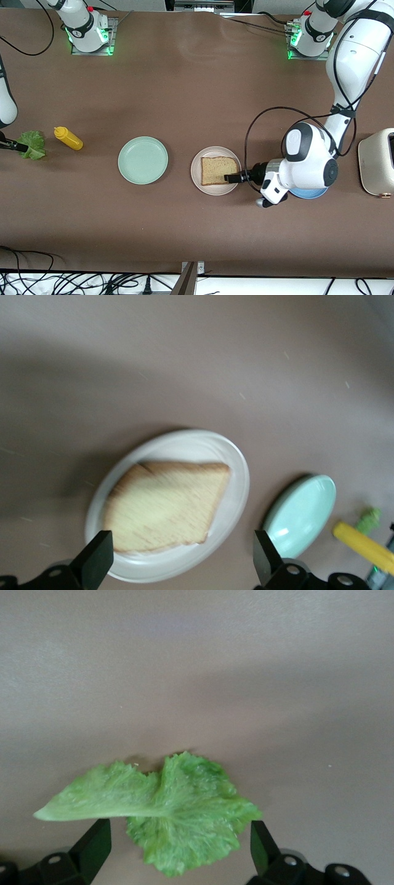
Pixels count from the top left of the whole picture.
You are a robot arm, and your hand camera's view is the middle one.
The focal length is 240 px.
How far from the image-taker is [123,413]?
22.5 centimetres

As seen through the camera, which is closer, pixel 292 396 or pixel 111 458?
pixel 111 458

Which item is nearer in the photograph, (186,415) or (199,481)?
(186,415)

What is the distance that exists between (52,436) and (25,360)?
0.06 m

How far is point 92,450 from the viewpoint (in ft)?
0.73

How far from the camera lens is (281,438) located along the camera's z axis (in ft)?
1.21

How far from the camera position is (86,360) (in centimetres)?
19.2

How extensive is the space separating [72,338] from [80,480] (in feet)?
0.41

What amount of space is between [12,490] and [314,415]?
40.7cm

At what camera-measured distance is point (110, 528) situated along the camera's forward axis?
240 mm

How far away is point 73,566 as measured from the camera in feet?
0.37

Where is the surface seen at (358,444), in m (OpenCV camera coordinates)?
(0.355, -0.003, 0.527)

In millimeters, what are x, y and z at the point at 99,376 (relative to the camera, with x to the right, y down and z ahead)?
(-85, -59, 202)

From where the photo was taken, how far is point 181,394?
0.821 ft

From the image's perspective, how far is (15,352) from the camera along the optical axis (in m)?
0.17

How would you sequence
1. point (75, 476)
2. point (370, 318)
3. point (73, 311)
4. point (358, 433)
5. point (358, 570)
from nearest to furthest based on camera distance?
point (73, 311) < point (75, 476) < point (370, 318) < point (358, 433) < point (358, 570)

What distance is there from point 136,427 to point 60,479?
0.08 metres

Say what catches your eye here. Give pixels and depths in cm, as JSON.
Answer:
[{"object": "slice", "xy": [163, 507], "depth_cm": 27.0}]
